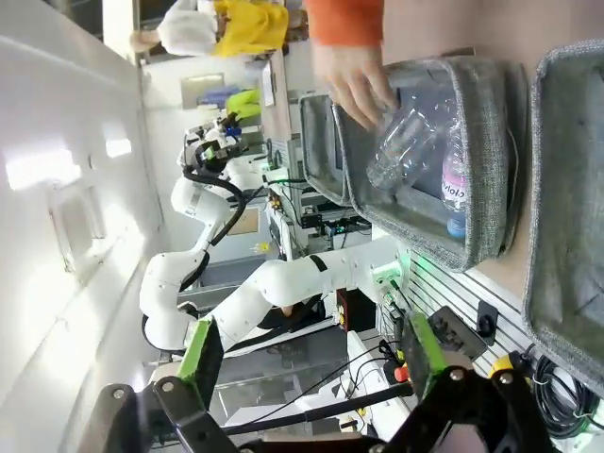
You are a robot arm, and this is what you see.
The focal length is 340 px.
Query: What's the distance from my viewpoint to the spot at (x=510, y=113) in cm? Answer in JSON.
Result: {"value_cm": 28}
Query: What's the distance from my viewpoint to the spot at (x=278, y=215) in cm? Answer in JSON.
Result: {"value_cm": 245}
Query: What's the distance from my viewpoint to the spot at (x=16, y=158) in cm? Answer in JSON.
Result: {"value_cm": 170}
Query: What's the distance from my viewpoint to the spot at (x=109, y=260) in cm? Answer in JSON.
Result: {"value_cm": 293}
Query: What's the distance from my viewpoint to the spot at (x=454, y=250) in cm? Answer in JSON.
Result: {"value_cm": 36}
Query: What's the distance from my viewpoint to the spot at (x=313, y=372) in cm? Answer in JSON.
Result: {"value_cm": 419}
